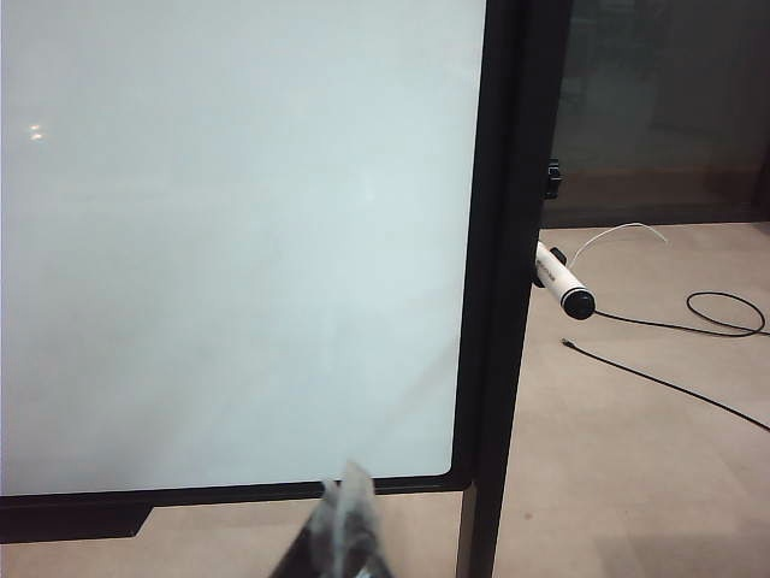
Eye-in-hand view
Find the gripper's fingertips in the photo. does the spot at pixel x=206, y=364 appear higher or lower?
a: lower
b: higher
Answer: b: higher
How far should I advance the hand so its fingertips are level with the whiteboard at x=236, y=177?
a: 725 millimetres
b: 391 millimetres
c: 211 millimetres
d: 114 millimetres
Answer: c: 211 millimetres
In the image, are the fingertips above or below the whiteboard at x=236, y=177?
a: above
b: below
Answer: b: below
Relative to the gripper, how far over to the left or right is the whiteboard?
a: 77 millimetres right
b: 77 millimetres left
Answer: b: 77 millimetres left
